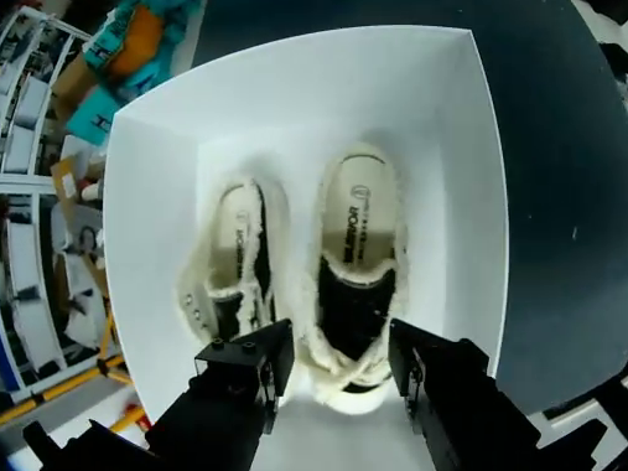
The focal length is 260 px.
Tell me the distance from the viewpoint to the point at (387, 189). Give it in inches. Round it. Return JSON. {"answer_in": 9}
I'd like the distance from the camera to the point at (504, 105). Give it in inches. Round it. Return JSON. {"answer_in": 8}
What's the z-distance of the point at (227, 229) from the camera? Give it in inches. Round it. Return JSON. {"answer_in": 10}
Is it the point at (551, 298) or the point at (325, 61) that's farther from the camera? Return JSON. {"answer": "point at (551, 298)"}
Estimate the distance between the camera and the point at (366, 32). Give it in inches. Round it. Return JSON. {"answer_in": 5}
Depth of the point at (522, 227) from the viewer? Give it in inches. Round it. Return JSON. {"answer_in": 8}
